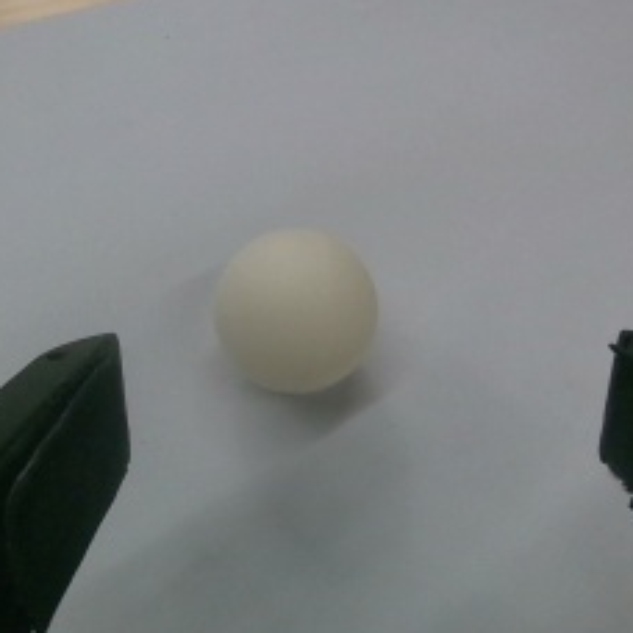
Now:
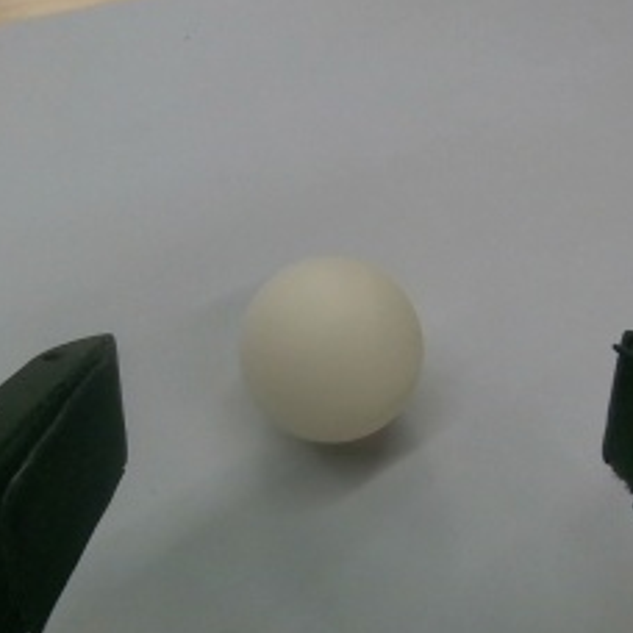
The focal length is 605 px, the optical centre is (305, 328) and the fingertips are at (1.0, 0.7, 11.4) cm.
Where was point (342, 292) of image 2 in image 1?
[303, 257]
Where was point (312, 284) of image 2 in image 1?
[277, 251]
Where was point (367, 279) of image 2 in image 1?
[326, 244]
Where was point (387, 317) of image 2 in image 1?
[343, 278]
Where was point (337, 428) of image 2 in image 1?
[299, 379]
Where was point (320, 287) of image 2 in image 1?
[284, 253]
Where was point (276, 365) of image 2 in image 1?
[244, 324]
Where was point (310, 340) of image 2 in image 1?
[274, 301]
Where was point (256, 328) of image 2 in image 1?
[227, 294]
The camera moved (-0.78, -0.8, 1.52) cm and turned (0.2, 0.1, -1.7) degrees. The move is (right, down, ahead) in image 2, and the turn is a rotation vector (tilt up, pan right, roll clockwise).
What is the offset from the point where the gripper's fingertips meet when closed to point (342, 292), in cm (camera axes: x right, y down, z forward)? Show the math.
Same point in image 1: (303, 257)
Lens distortion: small
Without the rotation = (303, 257) rotated by (-0.2, -0.1, 1.7) degrees = (304, 259)
Shift in x = 304 - 342 = -38 px
Pixels from centre = 304 - 305 = -1 px
Depth = (focal length × move right - pixels from centre × move ahead) / shift = (605 × (-0.78) - (-1) × 1.52) / (-38) = (-471.9 - (-1.52)) / (-38) = -470.38 / (-38) = 12.4 cm
Right of the camera = (x - centre x) × depth / focal length = (342 - 305) × 12.4 / 605 = 0.8 cm
Down from the camera = (y - centre y) × depth / focal length = (292 - 328) × 12.4 / 605 = -0.7 cm
Offset = (right, down, depth) - fingertips = (0.8, -0.7, 12.4) - (1.0, 0.7, 11.4) = (-0.2, -1.4, 1.0) cm
Would closing now pinch that exact spot? maybe
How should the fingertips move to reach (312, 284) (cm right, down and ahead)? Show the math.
Same point in image 1: (277, 251)
Lens distortion: small
Without the rotation = (277, 251) rotated by (-0.2, -0.1, 1.7) degrees = (278, 252)
Shift in x = 278 - 312 = -34 px
Pixels from centre = 278 - 305 = -27 px
Depth = (focal length × move right - pixels from centre × move ahead) / shift = (605 × (-0.78) - (-27) × 1.52) / (-34) = (-471.9 - (-41.04)) / (-34) = -430.86 / (-34) = 12.7 cm
Right of the camera = (x - centre x) × depth / focal length = (312 - 305) × 12.7 / 605 = 0.1 cm
Down from the camera = (y - centre y) × depth / focal length = (284 - 328) × 12.7 / 605 = -0.9 cm
Offset = (right, down, depth) - fingertips = (0.1, -0.9, 12.7) - (1.0, 0.7, 11.4) = (-0.9, -1.6, 1.3) cm
Would closing now pinch that exact spot? no
